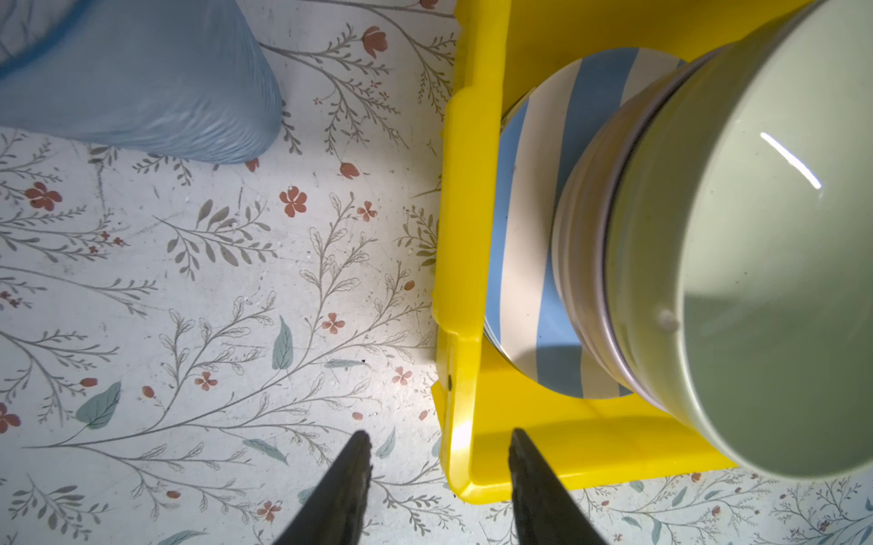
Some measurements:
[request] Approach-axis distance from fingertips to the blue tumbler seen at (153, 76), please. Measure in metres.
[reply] Around 0.030 m forward.
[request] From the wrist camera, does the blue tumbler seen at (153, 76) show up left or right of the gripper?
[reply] Confirmed: left.
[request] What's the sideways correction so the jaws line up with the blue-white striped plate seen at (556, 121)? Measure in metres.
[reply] 0.070 m to the right to line up with the blue-white striped plate seen at (556, 121).
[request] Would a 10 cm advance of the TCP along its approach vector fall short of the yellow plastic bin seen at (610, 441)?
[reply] Nope
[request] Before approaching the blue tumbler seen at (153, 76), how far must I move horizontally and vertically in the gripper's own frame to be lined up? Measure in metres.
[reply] The alignment correction needed for the blue tumbler seen at (153, 76) in gripper coordinates is 0.071 m to the left and 0.094 m up.
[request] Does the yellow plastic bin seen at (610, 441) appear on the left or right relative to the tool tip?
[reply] The yellow plastic bin seen at (610, 441)? right.
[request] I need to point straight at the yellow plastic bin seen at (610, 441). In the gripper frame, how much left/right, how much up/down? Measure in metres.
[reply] The in-plane displacement from the gripper axis to the yellow plastic bin seen at (610, 441) amounts to 0.098 m to the right and 0.066 m down.
